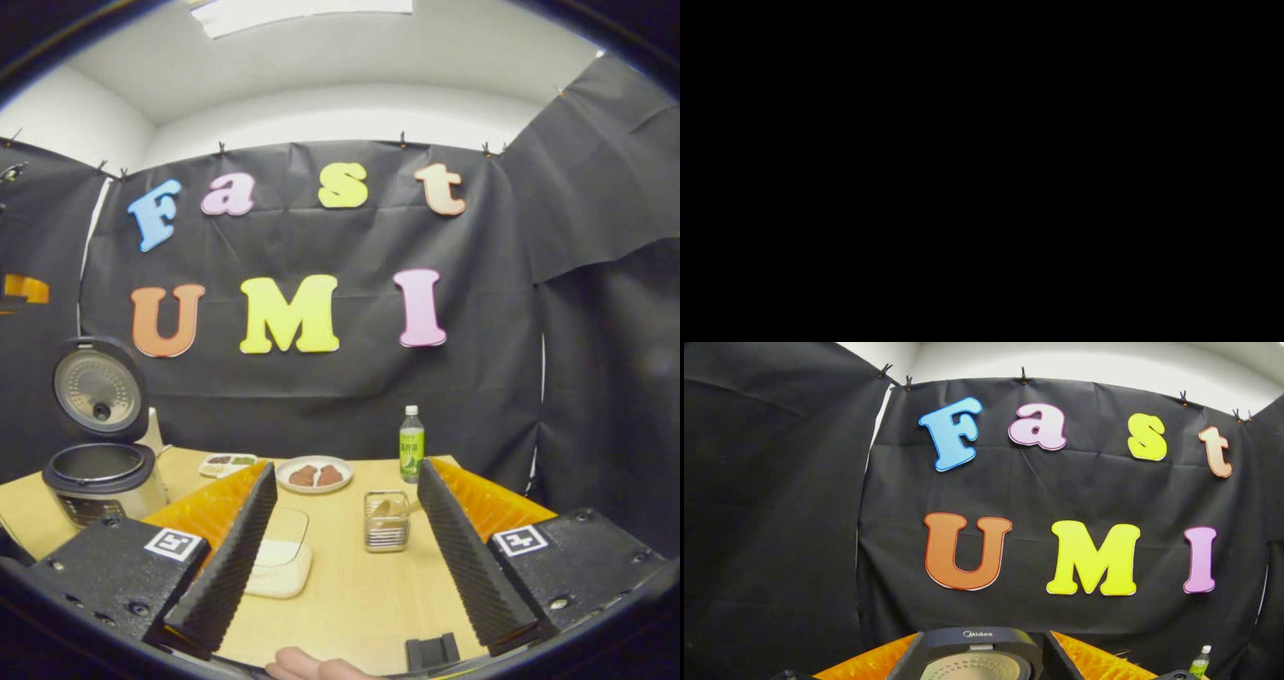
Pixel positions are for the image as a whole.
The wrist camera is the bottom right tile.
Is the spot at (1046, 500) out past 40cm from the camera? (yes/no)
Yes
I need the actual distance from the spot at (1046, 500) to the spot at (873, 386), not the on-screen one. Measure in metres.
0.997
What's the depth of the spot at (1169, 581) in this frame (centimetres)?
73.7
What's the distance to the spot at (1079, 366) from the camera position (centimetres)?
107.4
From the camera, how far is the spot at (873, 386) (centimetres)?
98.7
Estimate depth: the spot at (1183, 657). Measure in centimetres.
63.0
